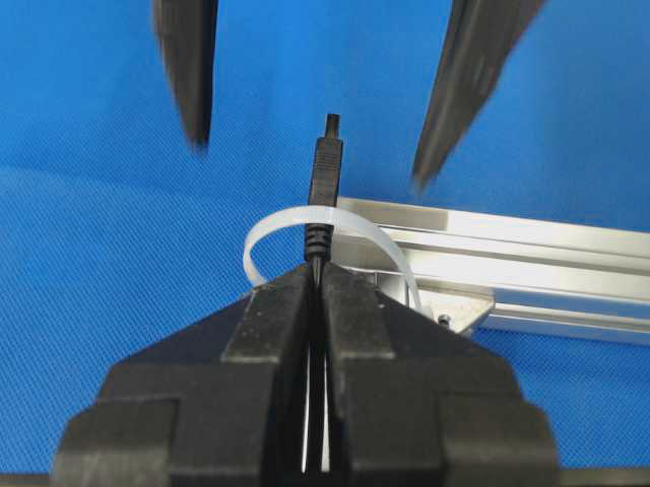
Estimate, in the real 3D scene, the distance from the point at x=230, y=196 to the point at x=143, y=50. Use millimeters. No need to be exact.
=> It comes to 92 mm.
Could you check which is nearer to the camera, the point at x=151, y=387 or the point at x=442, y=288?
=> The point at x=151, y=387 is closest.
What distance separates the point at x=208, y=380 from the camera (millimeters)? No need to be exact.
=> 88 mm or so.
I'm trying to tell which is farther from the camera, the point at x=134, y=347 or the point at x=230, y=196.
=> The point at x=230, y=196, I'd say.
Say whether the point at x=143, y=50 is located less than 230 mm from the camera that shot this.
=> No.
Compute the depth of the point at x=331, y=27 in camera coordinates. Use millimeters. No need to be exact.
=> The camera is 320 mm from the point at x=331, y=27.
